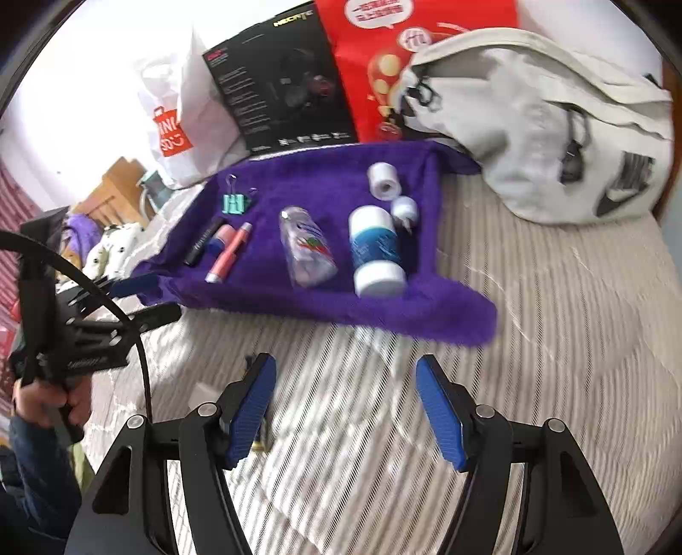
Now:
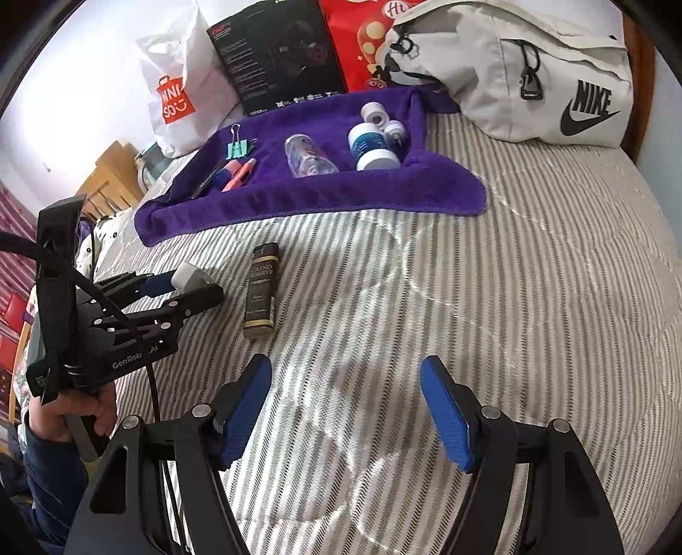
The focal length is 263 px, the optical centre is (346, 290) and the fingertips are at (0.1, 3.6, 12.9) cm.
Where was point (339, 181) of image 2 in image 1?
[334, 307]
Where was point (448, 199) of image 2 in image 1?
[452, 328]
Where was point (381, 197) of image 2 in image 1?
[379, 325]
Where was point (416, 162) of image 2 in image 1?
[420, 294]
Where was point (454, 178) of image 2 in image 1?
[463, 310]
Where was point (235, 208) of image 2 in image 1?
[225, 302]
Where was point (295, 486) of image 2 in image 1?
out of view
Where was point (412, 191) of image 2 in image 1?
[413, 324]
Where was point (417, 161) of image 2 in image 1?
[421, 293]
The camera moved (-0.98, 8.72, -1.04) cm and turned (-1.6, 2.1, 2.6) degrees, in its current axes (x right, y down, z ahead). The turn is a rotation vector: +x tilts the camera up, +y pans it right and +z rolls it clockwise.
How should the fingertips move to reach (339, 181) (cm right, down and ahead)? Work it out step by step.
Same point in image 1: (334, 307)
Lens distortion: small
Without the rotation = (334, 307) rotated by (1.6, -2.1, -2.6) degrees = (325, 300)
Disparity in y = 300 - 181 = 119 px
Pixels from centre = 300 - 290 = 10 px
Depth = (focal length · move down - pixels from centre · move ahead) / disparity = (263 · 8.72 - 10 · (-1.04)) / 119 = (2293.36 - (-10.4)) / 119 = 2303.76 / 119 = 19.4 cm
Right of the camera ≈ -0.5 cm
Down from the camera ≈ -8.5 cm
From the fingertips = (right, down, depth) - fingertips = (-0.5, -8.5, 19.4) - (0.1, 3.6, 12.9) = (-0.6, -12.1, 6.5) cm
If I closed now, would that point be between the fingertips? no
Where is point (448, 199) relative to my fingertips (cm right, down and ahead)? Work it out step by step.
Same point in image 1: (452, 328)
Lens distortion: too large to triangulate
Estimated depth ≈ 17.7 cm
Right of the camera ≈ 7.6 cm
Down from the camera ≈ -6.8 cm
From the fingertips = (right, down, depth) - fingertips = (7.6, -6.8, 17.7) - (0.1, 3.6, 12.9) = (7.5, -10.4, 4.8) cm
If I closed now, would that point be between the fingertips? no
